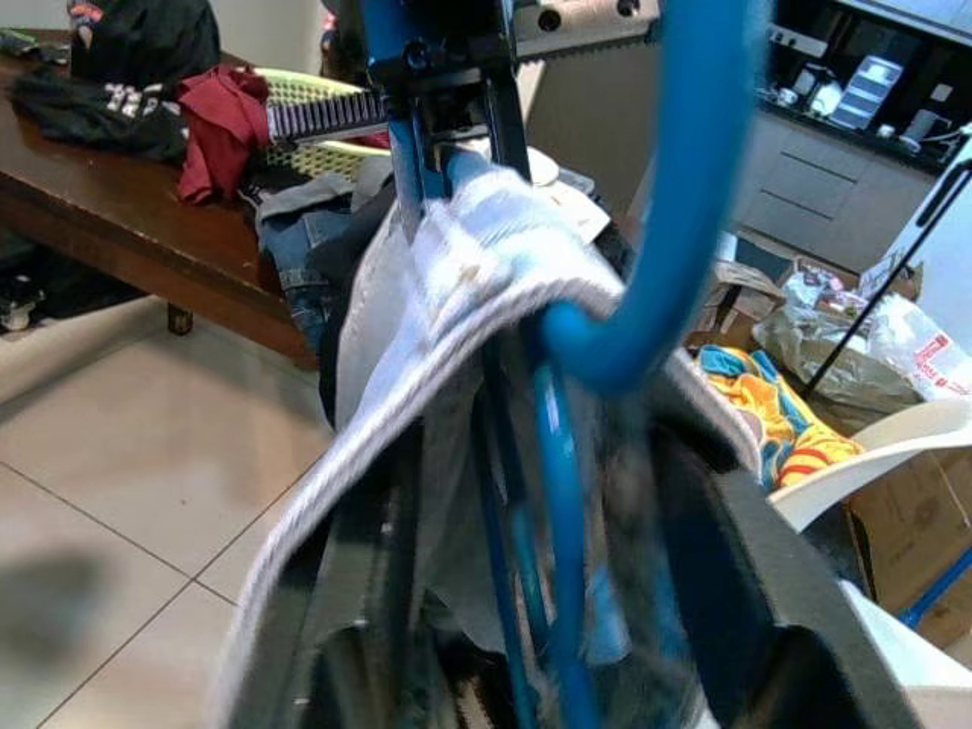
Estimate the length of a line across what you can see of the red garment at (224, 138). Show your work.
Physical span ≈ 13.8 cm
Opposite edges: (224, 67), (224, 195)
Apparent span = 195 - 67 = 128 px
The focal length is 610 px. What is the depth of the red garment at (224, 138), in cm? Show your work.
Depth = focal length · physical span / apparent span = 610 · 13.8 / 128 = 65.8 cm
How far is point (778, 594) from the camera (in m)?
0.065
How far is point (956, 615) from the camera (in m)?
1.116
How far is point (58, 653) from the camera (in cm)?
83.9
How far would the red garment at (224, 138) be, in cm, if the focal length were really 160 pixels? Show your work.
Depth = focal length · physical span / apparent span = 160 · 13.8 / 128 = 17.2 cm
